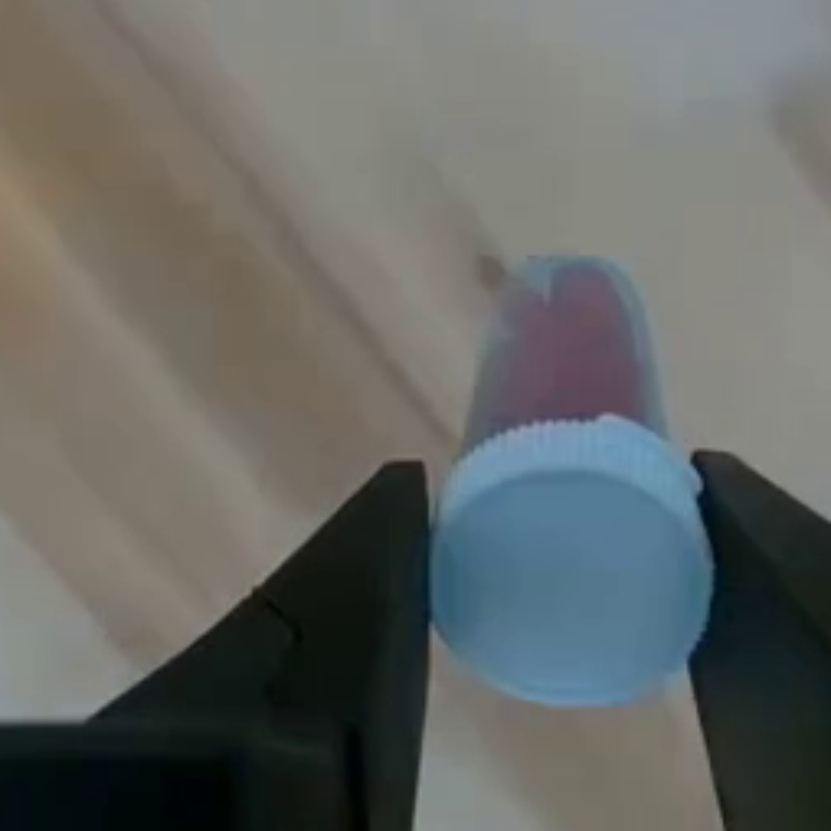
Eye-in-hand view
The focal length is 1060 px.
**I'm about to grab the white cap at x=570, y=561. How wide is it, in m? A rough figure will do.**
About 0.02 m.

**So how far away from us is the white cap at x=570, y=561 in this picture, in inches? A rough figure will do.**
Roughly 3 in from the viewpoint.

